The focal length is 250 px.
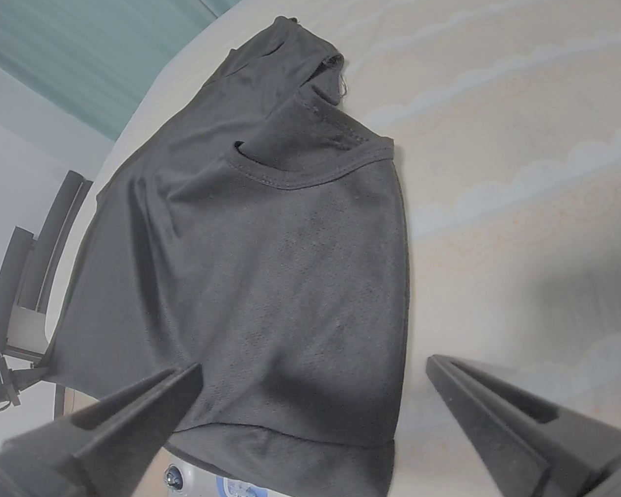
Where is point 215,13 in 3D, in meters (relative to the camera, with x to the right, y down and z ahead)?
(-0.565, -1.391, 1.105)

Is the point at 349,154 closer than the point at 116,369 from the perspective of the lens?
Yes

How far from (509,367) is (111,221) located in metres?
0.49

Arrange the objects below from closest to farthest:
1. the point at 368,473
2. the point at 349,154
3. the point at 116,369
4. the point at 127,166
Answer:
the point at 368,473 < the point at 349,154 < the point at 116,369 < the point at 127,166

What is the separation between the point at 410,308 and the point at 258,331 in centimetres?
7.8

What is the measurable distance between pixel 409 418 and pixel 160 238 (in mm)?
246

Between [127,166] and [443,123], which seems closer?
[443,123]

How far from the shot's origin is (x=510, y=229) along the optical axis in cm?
8.4

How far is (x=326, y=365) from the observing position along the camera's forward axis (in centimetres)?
10.5

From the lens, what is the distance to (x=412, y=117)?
12.7cm

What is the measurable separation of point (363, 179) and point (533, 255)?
0.09m

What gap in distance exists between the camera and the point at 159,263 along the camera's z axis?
210 millimetres

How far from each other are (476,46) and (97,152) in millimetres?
2830

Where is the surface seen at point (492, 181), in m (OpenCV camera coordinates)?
(0.079, -0.028, 0.094)

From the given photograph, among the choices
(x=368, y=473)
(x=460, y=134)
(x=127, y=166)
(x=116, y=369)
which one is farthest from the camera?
(x=127, y=166)

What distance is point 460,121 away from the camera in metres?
0.11

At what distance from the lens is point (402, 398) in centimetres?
8.6

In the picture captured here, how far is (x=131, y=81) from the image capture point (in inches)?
57.46

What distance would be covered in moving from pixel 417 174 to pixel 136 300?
0.832 ft

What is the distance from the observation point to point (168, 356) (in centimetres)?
16.5

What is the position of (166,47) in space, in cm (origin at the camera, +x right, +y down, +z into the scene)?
(-96.3, -133.6, 126.2)

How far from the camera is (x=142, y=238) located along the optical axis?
24.6 cm

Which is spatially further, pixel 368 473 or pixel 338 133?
pixel 338 133
